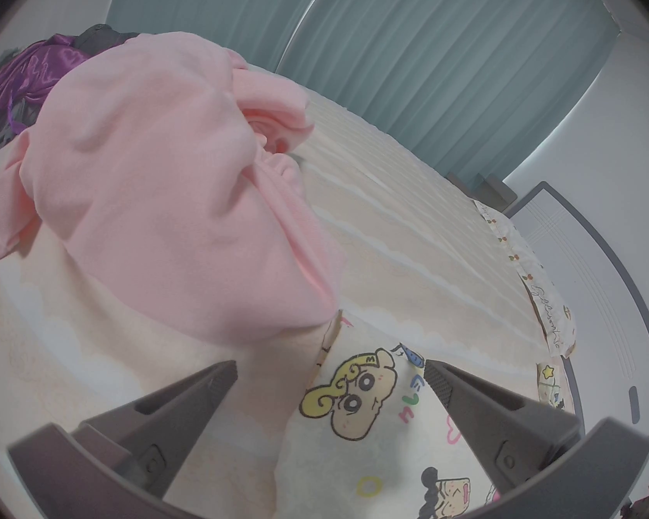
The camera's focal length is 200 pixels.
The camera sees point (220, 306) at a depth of 6 cm.
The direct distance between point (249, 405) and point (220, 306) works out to 4 cm.
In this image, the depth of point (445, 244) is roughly 27 cm.
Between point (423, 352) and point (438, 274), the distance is 11 cm.
